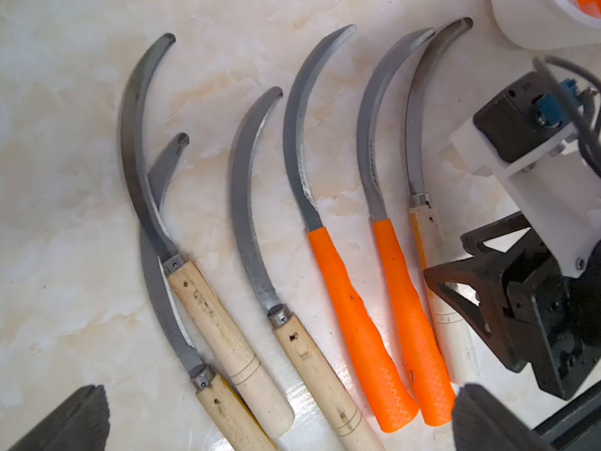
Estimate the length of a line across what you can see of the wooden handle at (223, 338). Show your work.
True size ≈ 12.4 cm
Opposite edges: (178, 269), (285, 432)
Size in pixels = √((285 − 178)² + (432 − 269)²) = 195 px
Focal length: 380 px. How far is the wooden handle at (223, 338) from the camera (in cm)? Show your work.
Depth = focal length × true size / size in pixels = 380 × 12.4 / 195 = 24.2 cm
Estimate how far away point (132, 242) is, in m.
0.28
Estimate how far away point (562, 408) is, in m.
0.32
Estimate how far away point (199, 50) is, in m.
0.30
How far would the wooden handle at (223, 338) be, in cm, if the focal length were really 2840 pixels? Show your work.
Depth = focal length × true size / size in pixels = 2840 × 12.4 / 195 = 180.6 cm
